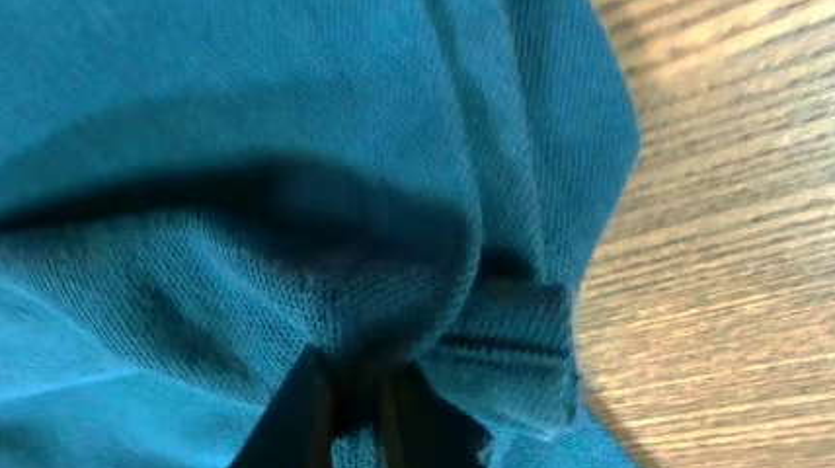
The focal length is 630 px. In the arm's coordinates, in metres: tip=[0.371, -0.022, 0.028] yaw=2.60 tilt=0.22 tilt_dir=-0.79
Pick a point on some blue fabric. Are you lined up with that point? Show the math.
Blue fabric: at (192, 114)
Spot straight below the gripper: (378, 332)
Gap right in the picture: about -0.045 m
Gap up in the picture: about 0.026 m
Picture right, in the arm's axes = (cos(yaw), sin(yaw)) = (cos(2.60), sin(2.60)) = (-0.857, 0.516)
Picture up, in the arm's axes = (-sin(yaw), cos(yaw)) = (-0.516, -0.857)
Move = gap right * picture right + gap up * picture up = -0.045 * (-0.857, 0.516) + 0.026 * (-0.516, -0.857) = (0.025, -0.046) m
New position = tip + move = (0.371, -0.022) + (0.025, -0.046) = (0.396, -0.068) m
Distance to move = sqrt(0.025^2 + (-0.046)^2) = 0.052 m
Lined up (within 0.02 m)? 0.052 >= 0.02, so no
